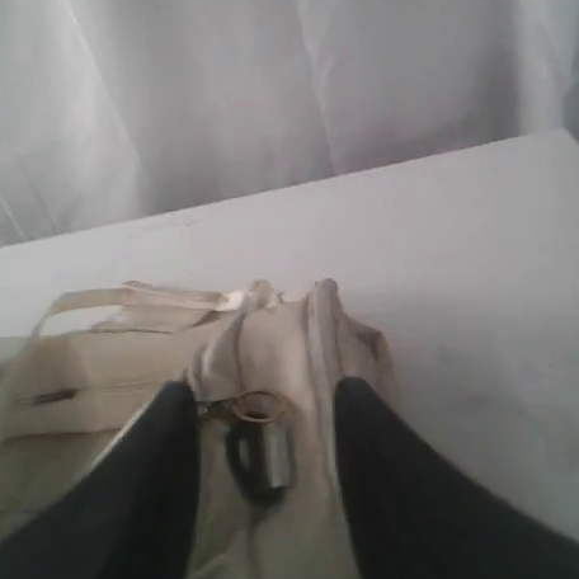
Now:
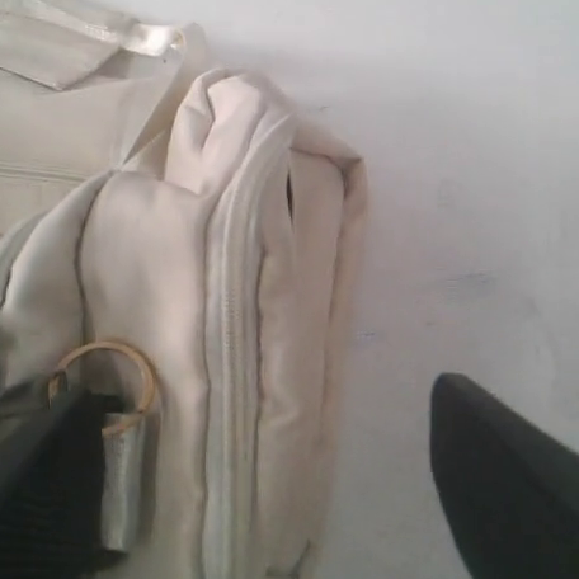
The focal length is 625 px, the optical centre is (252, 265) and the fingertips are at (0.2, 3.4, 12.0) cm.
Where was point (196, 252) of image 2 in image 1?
[301, 325]
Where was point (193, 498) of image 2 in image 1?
[319, 450]
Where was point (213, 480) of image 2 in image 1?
[328, 435]
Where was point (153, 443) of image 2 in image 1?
[290, 433]
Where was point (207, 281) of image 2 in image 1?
[309, 339]
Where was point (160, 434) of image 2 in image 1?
[294, 429]
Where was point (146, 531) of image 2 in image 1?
[294, 478]
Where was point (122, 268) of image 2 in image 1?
[261, 349]
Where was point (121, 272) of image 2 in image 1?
[260, 351]
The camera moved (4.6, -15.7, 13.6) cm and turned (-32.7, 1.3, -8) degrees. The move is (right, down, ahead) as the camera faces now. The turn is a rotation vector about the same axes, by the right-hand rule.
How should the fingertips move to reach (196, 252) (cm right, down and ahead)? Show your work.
Same point in image 1: (301, 325)
Lens distortion: small
Corrected for the turn = (301, 325) rotated by (32.7, -1.3, 8) degrees = (309, -48)
Parallax in y = -48 - 252 = -300 px
Pixels from centre = -48 - 265 = -313 px
Depth = (focal length × move down - pixels from centre × move ahead) / parallax = (625 × (-15.7) - (-313) × 13.6) / (-300) = (-9812.5 - (-4256.8)) / (-300) = -5555.7 / (-300) = 18.5 cm
Right of the camera = (x - centre x) × depth / focal length = (196 - 252) × 18.5 / 625 = -1.7 cm
Down from the camera = (y - centre y) × depth / focal length = (252 - 265) × 18.5 / 625 = -0.4 cm
From the fingertips = (right, down, depth) - fingertips = (-1.7, -0.4, 18.5) - (0.2, 3.4, 12.0) = (-1.9, -3.8, 6.5) cm
Between the fingers? no
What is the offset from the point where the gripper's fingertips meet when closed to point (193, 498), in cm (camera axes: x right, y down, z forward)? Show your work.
Same point in image 1: (319, 450)
Lens distortion: small
Corrected for the turn = (319, 450) rotated by (32.7, -1.3, 8) degrees = (303, 91)
Parallax in y = 91 - 498 = -407 px
Pixels from centre = 91 - 265 = -174 px
Depth = (focal length × move down - pixels from centre × move ahead) / parallax = (625 × (-15.7) - (-174) × 13.6) / (-407) = (-9812.5 - (-2366.4)) / (-407) = -7446.1 / (-407) = 18.3 cm
Right of the camera = (x - centre x) × depth / focal length = (193 - 252) × 18.3 / 625 = -1.7 cm
Down from the camera = (y - centre y) × depth / focal length = (498 - 265) × 18.3 / 625 = 6.8 cm
From the fingertips = (right, down, depth) - fingertips = (-1.7, 6.8, 18.3) - (0.2, 3.4, 12.0) = (-1.9, 3.4, 6.3) cm
Between the fingers? no
